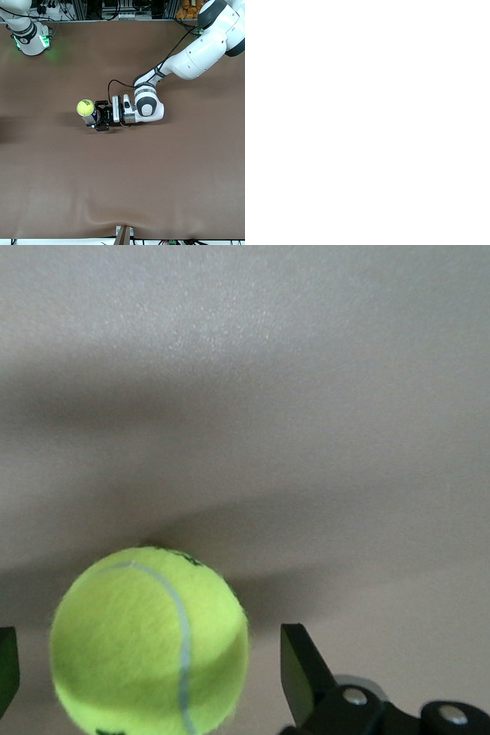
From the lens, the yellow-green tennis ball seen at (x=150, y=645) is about 130 mm away.
